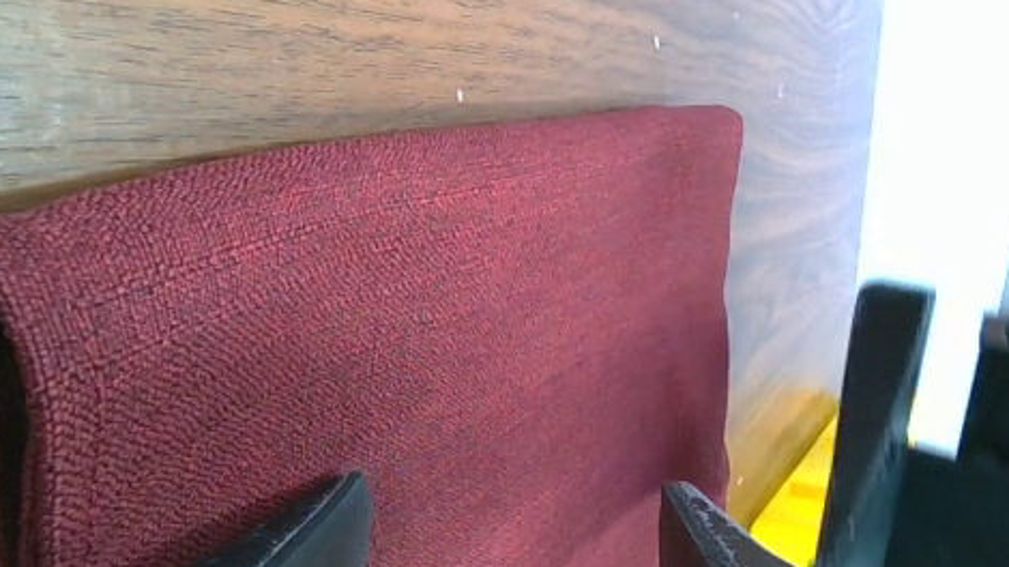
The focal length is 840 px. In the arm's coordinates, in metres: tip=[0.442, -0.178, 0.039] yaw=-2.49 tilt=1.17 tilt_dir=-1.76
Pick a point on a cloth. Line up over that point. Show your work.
Cloth: at (471, 314)
Where the gripper would land: (399, 475)
Gap right in the image ~ 0.022 m
Gap up in the image ~ 0.029 m
Image right, in the arm's axes = (cos(yaw), sin(yaw)) = (cos(-2.49), sin(-2.49)) = (-0.795, -0.606)
Image up, in the arm's axes = (-sin(yaw), cos(yaw)) = (0.606, -0.795)
Move = gap right * image right + gap up * image up = 0.022 * (-0.795, -0.606) + 0.029 * (0.606, -0.795) = (0.000, -0.036) m
New position = tip + move = (0.442, -0.178) + (0.000, -0.036) = (0.442, -0.214) m
Length of the move = sqrt(0.000**2 + (-0.036)**2) = 0.036 m
Lined up before the move (within 0.02 m)? 0.036 >= 0.02, so no
